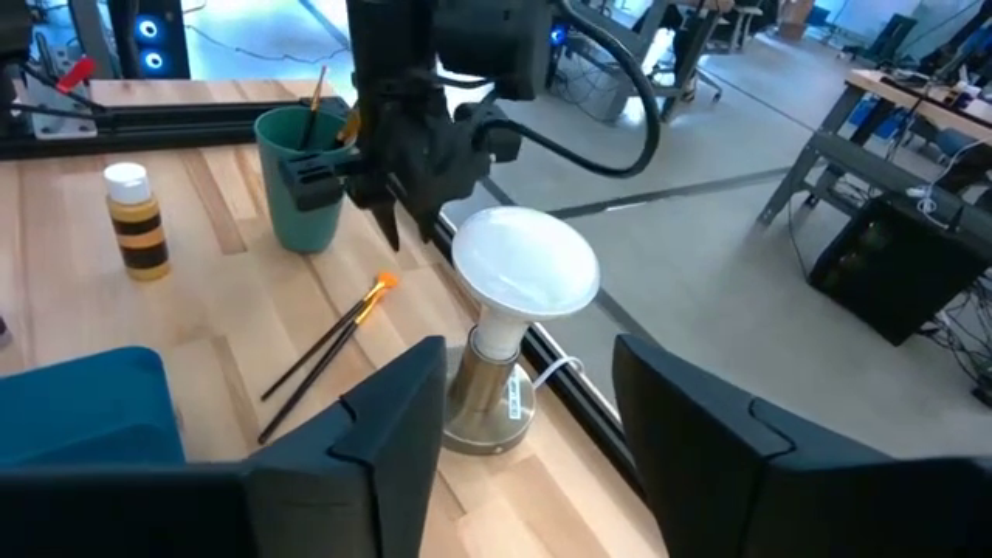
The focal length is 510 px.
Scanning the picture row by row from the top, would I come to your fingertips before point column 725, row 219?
Nope.

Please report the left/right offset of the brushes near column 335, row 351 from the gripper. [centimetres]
Roughly 14.3cm to the left.

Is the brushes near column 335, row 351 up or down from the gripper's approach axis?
Move the gripper down.

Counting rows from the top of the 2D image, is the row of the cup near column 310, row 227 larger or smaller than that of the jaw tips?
The row number is smaller for the cup near column 310, row 227.

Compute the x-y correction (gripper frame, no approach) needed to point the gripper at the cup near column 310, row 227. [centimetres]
You'd move 18.7cm to the left and 7.2cm down.

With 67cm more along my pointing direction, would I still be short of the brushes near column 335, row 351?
nope

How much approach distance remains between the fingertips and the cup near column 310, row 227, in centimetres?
37.7cm along the approach axis.

